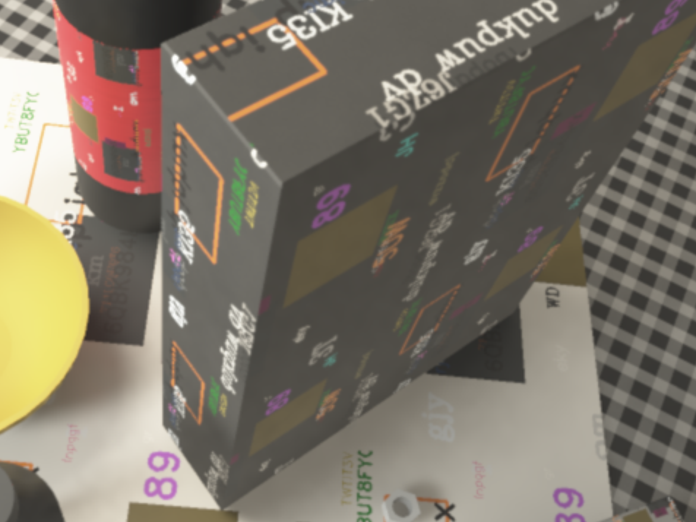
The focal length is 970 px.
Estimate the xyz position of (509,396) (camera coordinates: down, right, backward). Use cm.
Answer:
(7.3, 8.7, -52.8)

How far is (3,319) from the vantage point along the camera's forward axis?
0.50 metres

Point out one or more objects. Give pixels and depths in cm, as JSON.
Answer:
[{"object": "nut", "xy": [407, 500], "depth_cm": 48.4}, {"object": "box", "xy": [402, 157], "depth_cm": 26.9}]

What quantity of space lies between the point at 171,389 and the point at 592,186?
0.21 m

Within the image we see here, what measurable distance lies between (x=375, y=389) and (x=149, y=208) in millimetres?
157

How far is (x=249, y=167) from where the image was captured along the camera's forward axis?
0.798 feet

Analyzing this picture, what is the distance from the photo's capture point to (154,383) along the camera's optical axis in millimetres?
498

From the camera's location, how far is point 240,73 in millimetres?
249

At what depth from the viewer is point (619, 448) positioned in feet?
1.72

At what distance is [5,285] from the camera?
1.649ft

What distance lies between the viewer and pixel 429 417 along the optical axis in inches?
20.25

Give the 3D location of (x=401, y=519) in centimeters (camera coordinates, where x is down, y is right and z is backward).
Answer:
(12.6, 2.6, -47.5)

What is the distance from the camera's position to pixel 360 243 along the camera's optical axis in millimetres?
301

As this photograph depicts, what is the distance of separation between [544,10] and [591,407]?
1.002 ft

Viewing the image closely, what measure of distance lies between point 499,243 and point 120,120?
0.610 feet
